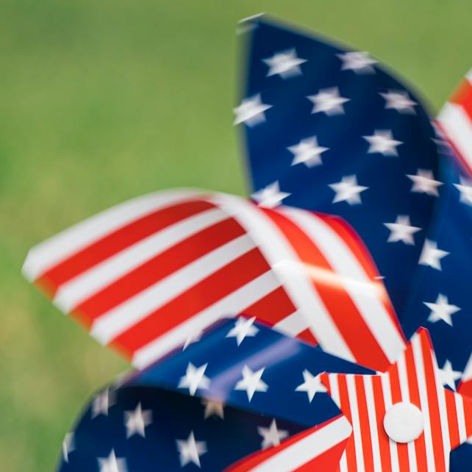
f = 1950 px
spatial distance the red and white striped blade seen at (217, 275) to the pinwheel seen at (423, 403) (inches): 2.3
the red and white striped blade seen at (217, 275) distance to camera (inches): 18.5
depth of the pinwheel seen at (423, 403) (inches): 18.1
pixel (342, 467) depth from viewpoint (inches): 17.9
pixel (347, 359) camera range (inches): 18.1
